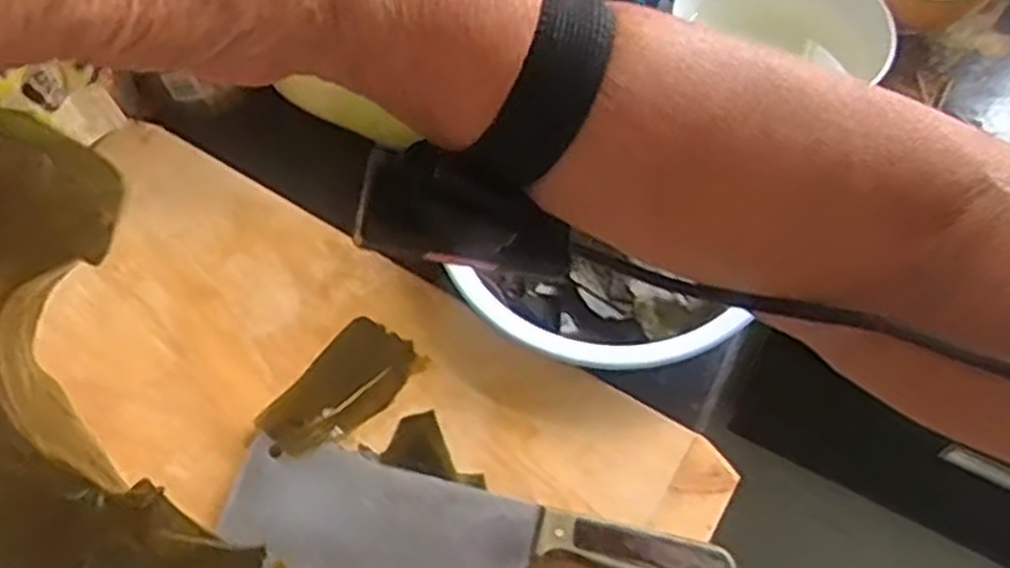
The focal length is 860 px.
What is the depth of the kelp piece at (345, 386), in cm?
54.4
